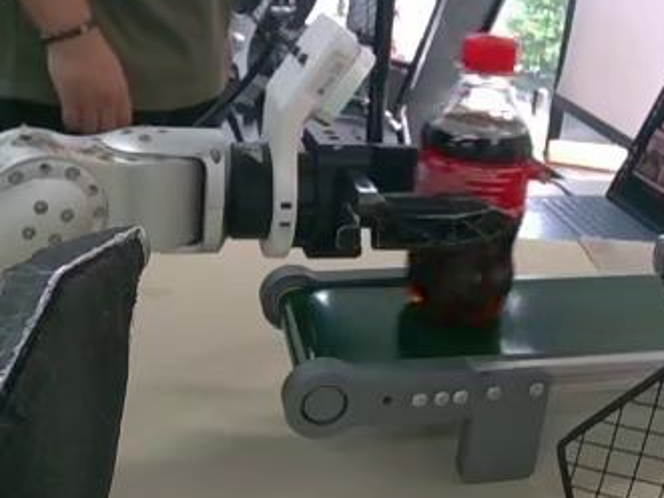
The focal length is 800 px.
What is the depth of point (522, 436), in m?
0.41
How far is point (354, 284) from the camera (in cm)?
46.1
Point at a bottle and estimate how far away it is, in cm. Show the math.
Location: (476, 145)
Endpoints: (461, 326), (490, 34)
Span in the image = sqrt((490 - 461)**2 + (326 - 34)**2) = 293 px
True span ~ 15.4 cm
Depth = focal length * true span / span in the image = 800 * 15.4 / 293 = 42.0 cm
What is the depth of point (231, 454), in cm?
41.3
